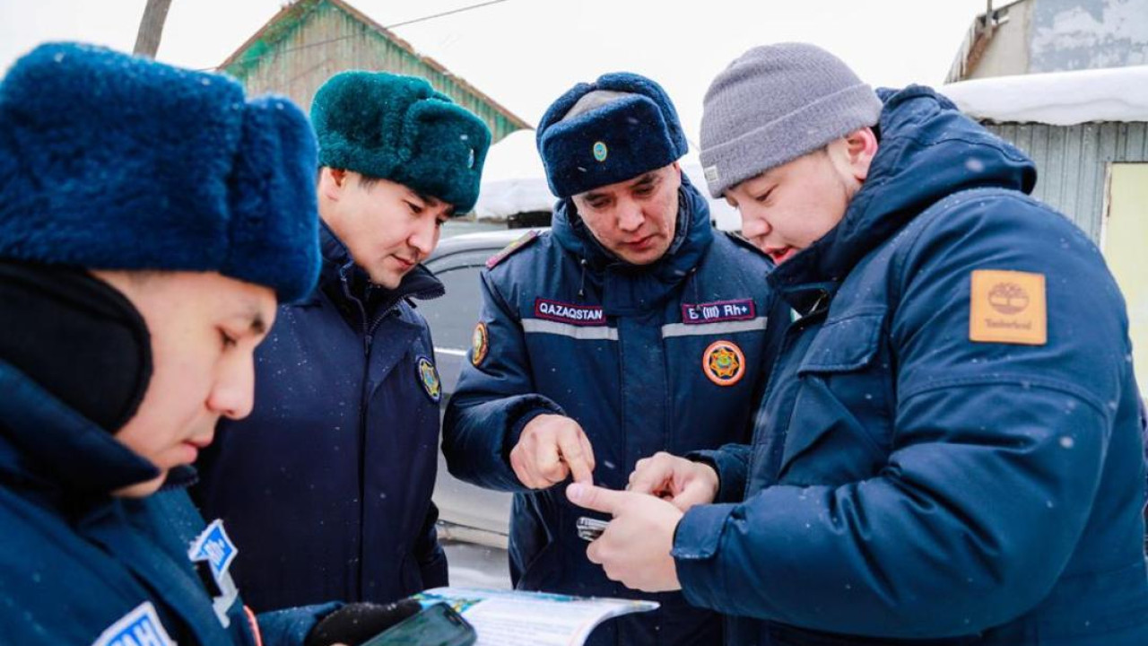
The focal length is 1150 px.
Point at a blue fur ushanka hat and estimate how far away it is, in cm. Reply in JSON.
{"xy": [401, 135], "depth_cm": 164.3}
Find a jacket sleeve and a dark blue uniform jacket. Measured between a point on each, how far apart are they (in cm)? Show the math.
Jacket sleeve: at (945, 455), depth ≈ 112.9 cm
Dark blue uniform jacket: at (336, 446), depth ≈ 154.3 cm
Difference across the image ≈ 68.4 cm
Depth difference = 154.3 − 112.9 = 41.4 cm
Distance = √(difference across the image² + depth difference²) = √(68.4² + 41.4²) = 80.0 cm
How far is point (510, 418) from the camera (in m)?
1.731
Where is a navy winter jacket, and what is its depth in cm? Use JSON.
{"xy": [612, 384], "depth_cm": 180.3}
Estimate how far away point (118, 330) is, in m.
0.970
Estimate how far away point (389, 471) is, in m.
1.604
